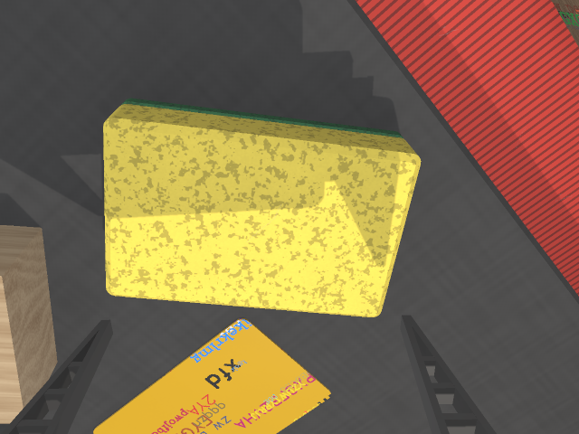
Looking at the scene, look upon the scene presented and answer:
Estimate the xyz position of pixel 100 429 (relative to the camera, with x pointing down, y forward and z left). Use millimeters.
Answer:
(87, 211, 77)

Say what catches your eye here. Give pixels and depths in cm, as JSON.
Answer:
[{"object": "sponge", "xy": [252, 208], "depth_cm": 14.5}, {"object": "card", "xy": [223, 391], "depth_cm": 20.6}]

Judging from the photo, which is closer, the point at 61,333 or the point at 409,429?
the point at 61,333

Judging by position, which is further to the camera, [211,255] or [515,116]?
[515,116]

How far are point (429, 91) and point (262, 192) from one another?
0.722m

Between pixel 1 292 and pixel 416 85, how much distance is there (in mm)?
136

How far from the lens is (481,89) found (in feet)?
2.642

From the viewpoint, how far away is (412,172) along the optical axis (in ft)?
0.467

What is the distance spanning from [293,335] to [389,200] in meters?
0.076

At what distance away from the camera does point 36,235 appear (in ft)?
0.548

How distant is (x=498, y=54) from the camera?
78.3cm

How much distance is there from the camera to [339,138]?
14.5 centimetres

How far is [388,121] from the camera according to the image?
0.528 feet

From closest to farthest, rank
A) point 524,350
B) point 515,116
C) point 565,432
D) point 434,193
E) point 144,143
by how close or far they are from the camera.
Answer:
point 144,143 → point 434,193 → point 524,350 → point 565,432 → point 515,116

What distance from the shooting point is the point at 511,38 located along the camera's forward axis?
0.773 m

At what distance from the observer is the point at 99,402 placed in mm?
206

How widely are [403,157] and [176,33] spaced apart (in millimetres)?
73

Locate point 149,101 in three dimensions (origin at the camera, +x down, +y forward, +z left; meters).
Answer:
(-0.034, 0.152, 0.041)
